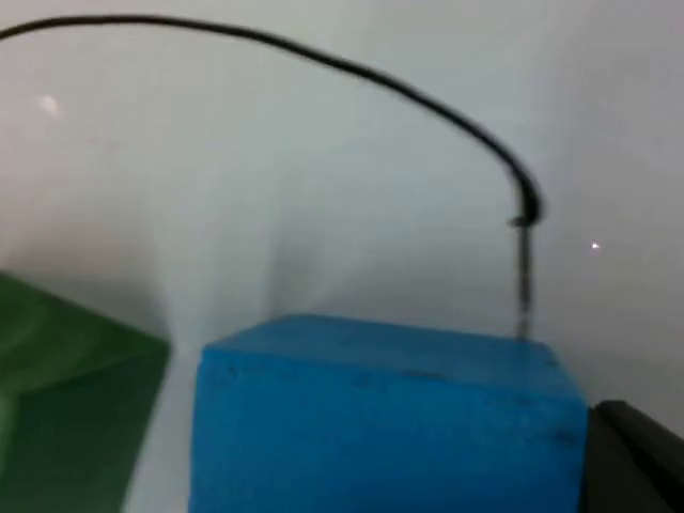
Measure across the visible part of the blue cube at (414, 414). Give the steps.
Actual size ~ 5.6 cm
Endpoints: (193, 414), (587, 414)
Size in the image = 587 - 193 = 394 px
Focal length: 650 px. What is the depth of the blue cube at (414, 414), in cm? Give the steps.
Depth = focal length * actual size / size in the image = 650 * 5.6 / 394 = 9.2 cm
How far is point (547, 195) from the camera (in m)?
0.128
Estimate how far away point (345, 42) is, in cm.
13.4
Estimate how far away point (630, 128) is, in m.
0.125
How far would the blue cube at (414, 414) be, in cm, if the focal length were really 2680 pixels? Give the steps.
Depth = focal length * actual size / size in the image = 2680 * 5.6 / 394 = 38.1 cm
